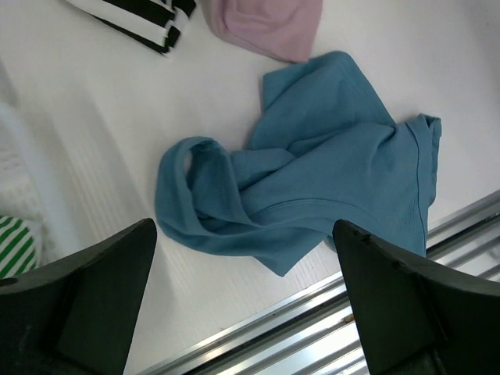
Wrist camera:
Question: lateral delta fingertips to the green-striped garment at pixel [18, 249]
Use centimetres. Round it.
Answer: 21 centimeters to the left

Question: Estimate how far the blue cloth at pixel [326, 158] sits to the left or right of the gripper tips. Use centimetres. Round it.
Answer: 7 centimeters to the right

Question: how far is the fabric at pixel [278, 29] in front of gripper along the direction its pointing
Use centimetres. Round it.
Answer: 27 centimeters

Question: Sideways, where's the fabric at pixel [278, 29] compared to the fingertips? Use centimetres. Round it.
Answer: 3 centimeters to the right

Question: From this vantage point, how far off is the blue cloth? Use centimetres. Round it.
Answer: 30 centimeters

